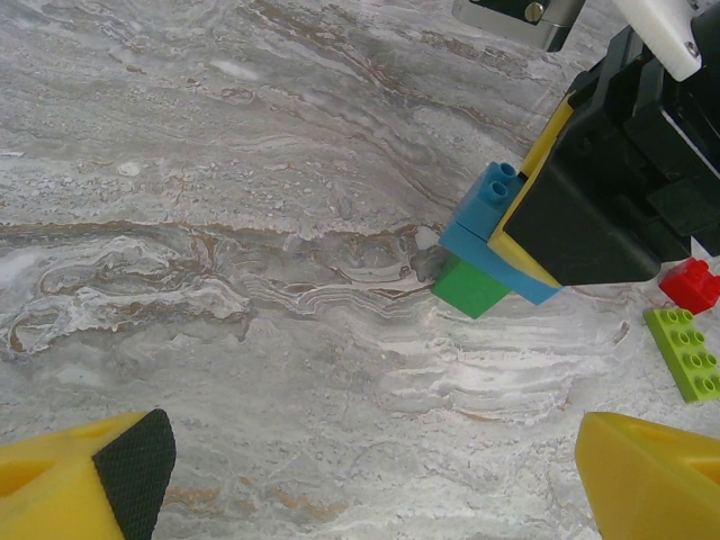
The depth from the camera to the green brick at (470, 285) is 24.5 cm.
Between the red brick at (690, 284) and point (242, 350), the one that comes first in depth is point (242, 350).
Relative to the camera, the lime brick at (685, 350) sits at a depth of 29.7 cm.
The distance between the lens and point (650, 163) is 13.6 cm.
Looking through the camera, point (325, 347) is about 22.6 cm away.
